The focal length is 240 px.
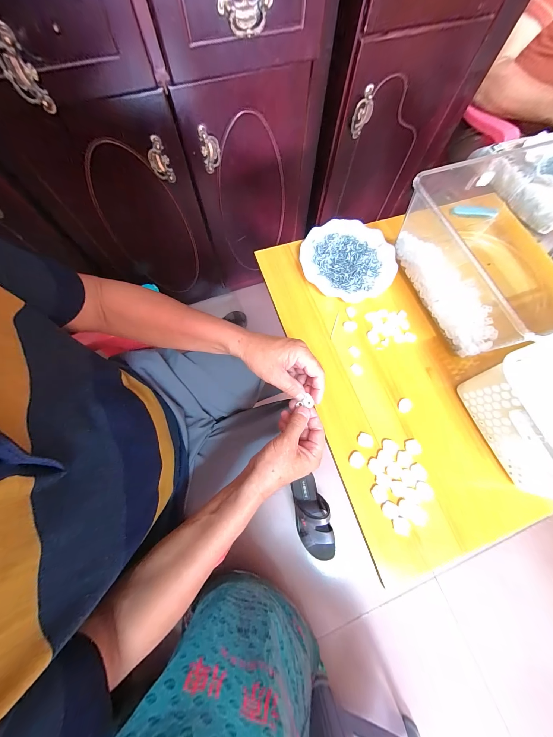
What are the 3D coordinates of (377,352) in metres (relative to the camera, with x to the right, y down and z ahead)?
(0.180, -0.029, 0.434)

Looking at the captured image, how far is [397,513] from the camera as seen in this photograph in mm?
352

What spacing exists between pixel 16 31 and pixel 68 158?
16.6cm

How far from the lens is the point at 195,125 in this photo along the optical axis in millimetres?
498

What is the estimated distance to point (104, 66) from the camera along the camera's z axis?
38.5cm

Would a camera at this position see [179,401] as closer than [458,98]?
Yes

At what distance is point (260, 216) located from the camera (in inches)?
29.05

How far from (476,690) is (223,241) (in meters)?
1.410

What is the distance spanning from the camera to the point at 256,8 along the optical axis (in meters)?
0.381

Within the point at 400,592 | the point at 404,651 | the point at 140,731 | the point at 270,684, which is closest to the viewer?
the point at 140,731

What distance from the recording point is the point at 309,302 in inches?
18.11

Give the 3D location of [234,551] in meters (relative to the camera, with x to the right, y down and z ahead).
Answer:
(-0.134, 0.589, 0.780)

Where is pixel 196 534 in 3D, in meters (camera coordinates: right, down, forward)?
(-0.098, 0.204, 0.297)

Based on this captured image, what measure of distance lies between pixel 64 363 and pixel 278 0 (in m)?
0.636

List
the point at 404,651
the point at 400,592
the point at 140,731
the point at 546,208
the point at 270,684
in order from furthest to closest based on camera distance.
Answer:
the point at 400,592 > the point at 404,651 > the point at 546,208 > the point at 270,684 > the point at 140,731

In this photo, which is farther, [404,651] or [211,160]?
[404,651]

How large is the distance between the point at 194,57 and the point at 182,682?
0.919 metres

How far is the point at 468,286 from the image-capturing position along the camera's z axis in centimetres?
45.5

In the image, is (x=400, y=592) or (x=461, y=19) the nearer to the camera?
(x=461, y=19)

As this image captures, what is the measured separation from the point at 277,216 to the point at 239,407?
23.38 inches

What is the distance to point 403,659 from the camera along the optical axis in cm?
64.2

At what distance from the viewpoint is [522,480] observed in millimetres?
350

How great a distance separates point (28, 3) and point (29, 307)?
42.4cm
